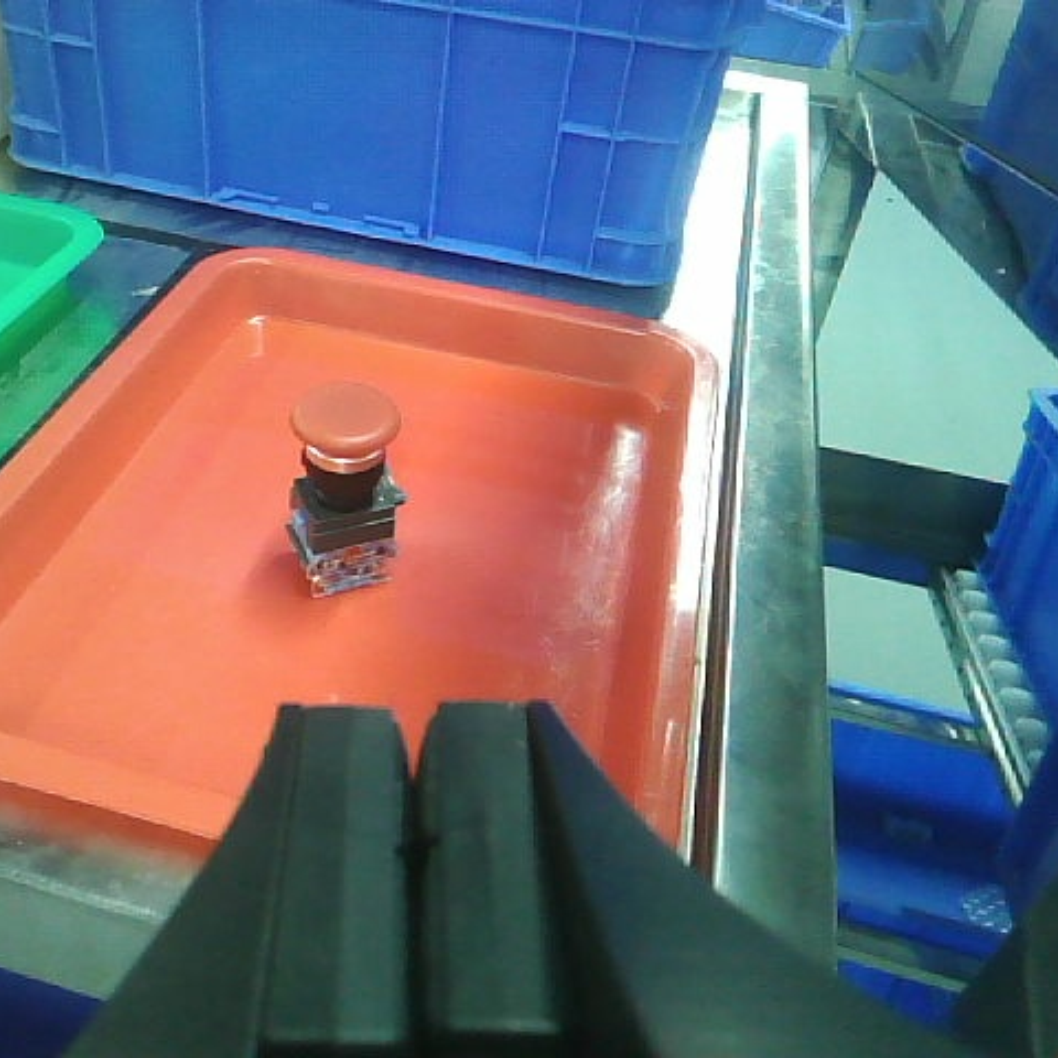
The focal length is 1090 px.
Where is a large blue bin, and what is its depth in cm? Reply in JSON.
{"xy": [505, 131], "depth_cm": 57.7}
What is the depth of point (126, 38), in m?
0.60
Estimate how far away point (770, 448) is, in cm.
47.3
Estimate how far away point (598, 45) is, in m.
0.54
